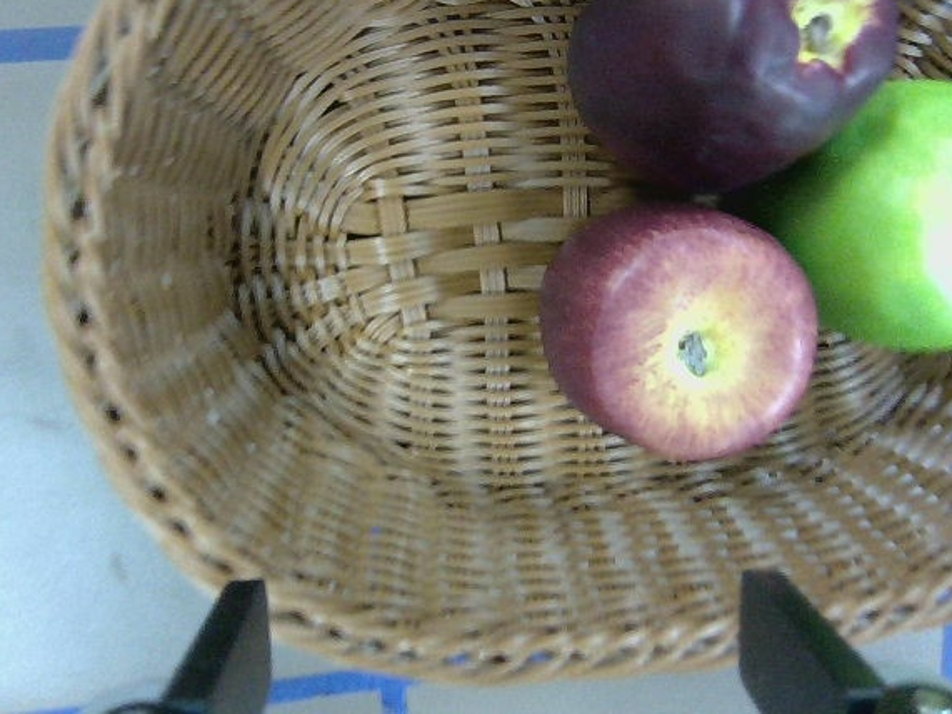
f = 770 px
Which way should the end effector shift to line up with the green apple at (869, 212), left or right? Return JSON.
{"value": "right"}
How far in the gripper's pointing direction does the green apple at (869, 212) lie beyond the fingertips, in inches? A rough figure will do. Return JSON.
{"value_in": 2}
